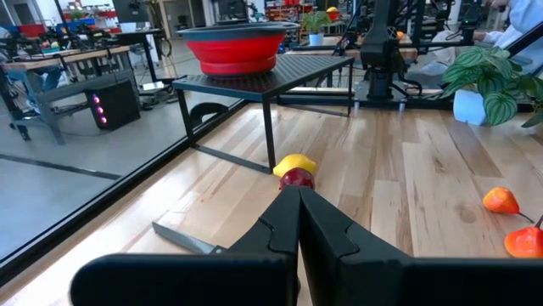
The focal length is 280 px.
Measured left/right from the fingertips, the red bowl seen at <234, 49> sits 7.3 cm to the left.
In the wrist camera image, pointing straight at the red bowl seen at <234, 49> requires the gripper to move up.
In camera coordinates, the red bowl seen at <234, 49> has a depth of 43.6 cm.
